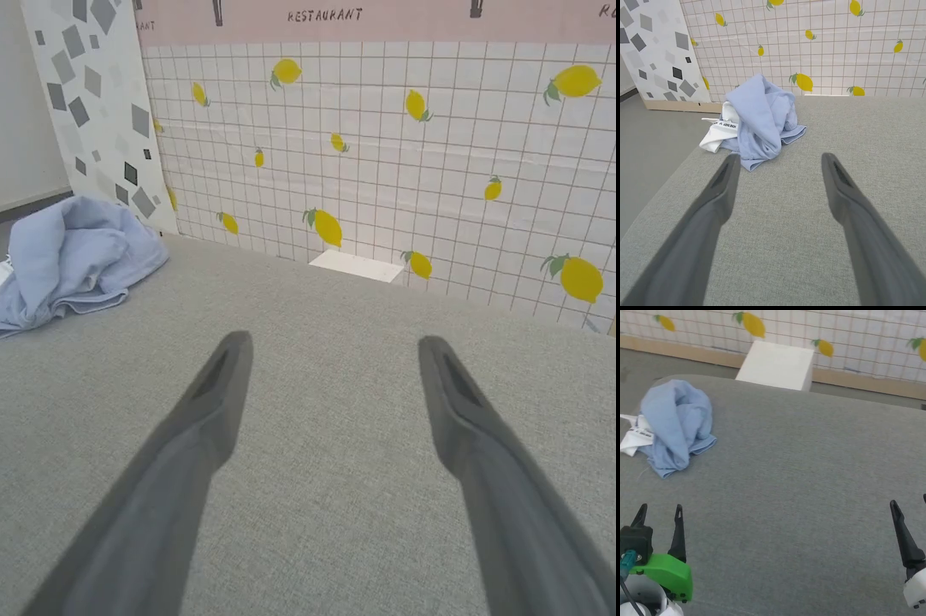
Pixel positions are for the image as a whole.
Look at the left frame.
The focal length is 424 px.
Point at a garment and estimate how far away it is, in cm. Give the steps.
Location: (68, 261)
Endpoints: (49, 205), (87, 312)
Span in pixels = sqrt((87 - 49)^2 + (312 - 205)^2) = 114 px
Physical span: about 12.3 cm
Distance = focal length * physical span / span in pixels = 424 * 12.3 / 114 = 45.7 cm
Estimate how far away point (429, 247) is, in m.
0.988
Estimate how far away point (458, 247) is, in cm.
95.2
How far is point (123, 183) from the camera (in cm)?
141.8
